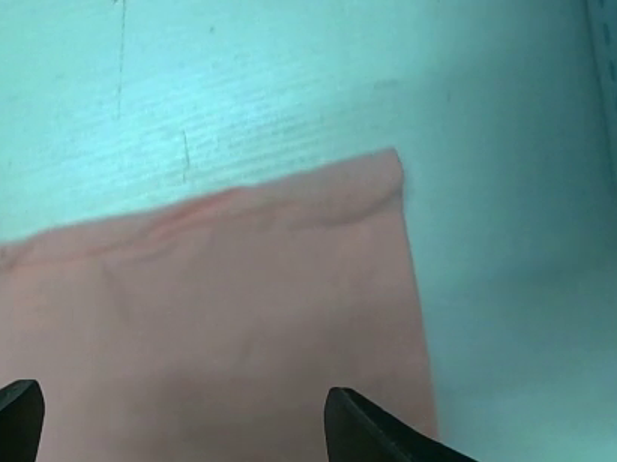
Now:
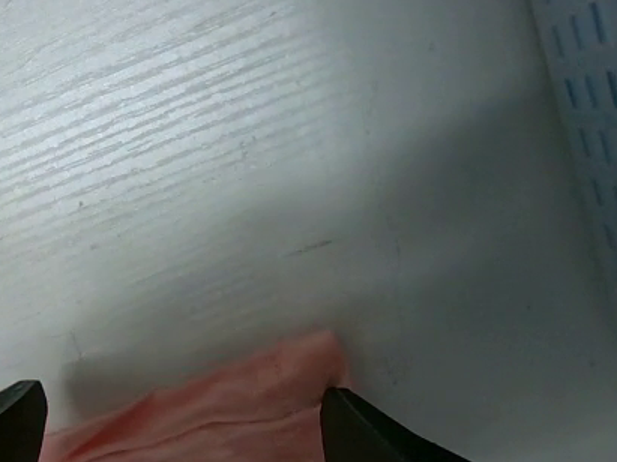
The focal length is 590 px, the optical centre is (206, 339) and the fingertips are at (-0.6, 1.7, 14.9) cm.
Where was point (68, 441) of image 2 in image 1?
[163, 219]
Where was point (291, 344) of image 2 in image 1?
[359, 160]
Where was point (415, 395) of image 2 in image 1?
[453, 217]
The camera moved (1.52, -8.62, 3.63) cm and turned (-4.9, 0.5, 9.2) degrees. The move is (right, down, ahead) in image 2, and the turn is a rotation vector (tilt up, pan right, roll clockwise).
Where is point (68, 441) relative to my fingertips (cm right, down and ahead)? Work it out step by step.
Match in image 1: (163, 219)
Lens distortion: small
Without the rotation = (163, 219) rotated by (4.9, -0.5, -9.2) degrees = (134, 175)
Shift in y = 175 - 441 = -266 px
Pixels from centre = 175 - 339 = -164 px
Depth = (focal length * move down - pixels from centre * move ahead) / shift = (590 * (-8.62) - (-164) * 3.63) / (-266) = (-5085.8 - (-595.32)) / (-266) = -4490.48 / (-266) = 16.9 cm
Right of the camera = (x - centre x) * depth / focal length = (68 - 206) * 16.9 / 590 = -4.0 cm
Down from the camera = (y - centre y) * depth / focal length = (441 - 339) * 16.9 / 590 = 2.9 cm
Offset = (right, down, depth) - fingertips = (-4.0, 2.9, 16.9) - (-0.6, 1.7, 14.9) = (-3.4, 1.2, 2.0) cm
Between the fingers? no
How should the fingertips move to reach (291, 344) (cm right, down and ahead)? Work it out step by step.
Match in image 1: (359, 160)
Lens distortion: small
Without the rotation = (359, 160) rotated by (4.9, -0.5, -9.2) degrees = (323, 81)
Shift in y = 81 - 344 = -263 px
Pixels from centre = 81 - 339 = -258 px
Depth = (focal length * move down - pixels from centre * move ahead) / shift = (590 * (-8.62) - (-258) * 3.63) / (-263) = (-5085.8 - (-936.54)) / (-263) = -4149.26 / (-263) = 15.8 cm
Right of the camera = (x - centre x) * depth / focal length = (291 - 206) * 15.8 / 590 = 2.3 cm
Down from the camera = (y - centre y) * depth / focal length = (344 - 339) * 15.8 / 590 = 0.1 cm
Offset = (right, down, depth) - fingertips = (2.3, 0.1, 15.8) - (-0.6, 1.7, 14.9) = (2.9, -1.6, 0.9) cm
Between the fingers? no
